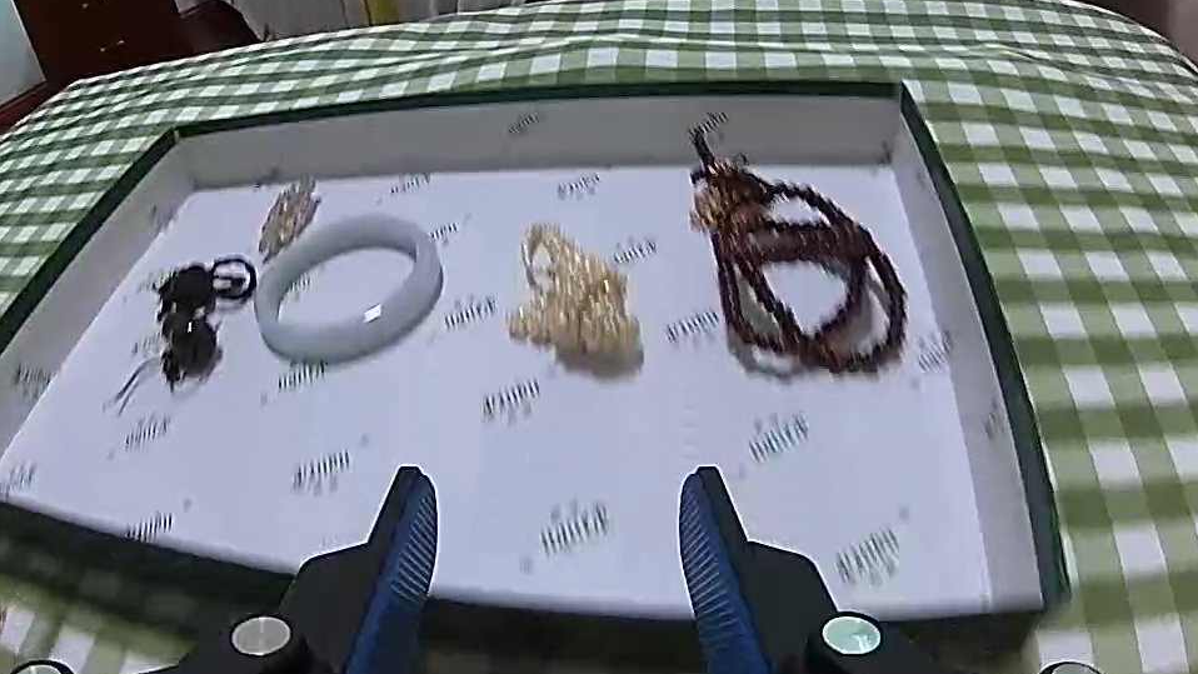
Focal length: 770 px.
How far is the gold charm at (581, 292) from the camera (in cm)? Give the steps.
Physical span ≈ 3.1 cm
Edge pixels: (569, 354), (589, 254)
Span in pixels = √((589 − 569)² + (354 − 254)²) = 102 px
Depth = focal length × physical span / span in pixels = 770 × 3.1 / 102 = 23.4 cm
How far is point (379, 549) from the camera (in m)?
0.096
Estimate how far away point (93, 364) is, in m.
0.265
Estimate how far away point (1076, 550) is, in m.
0.158
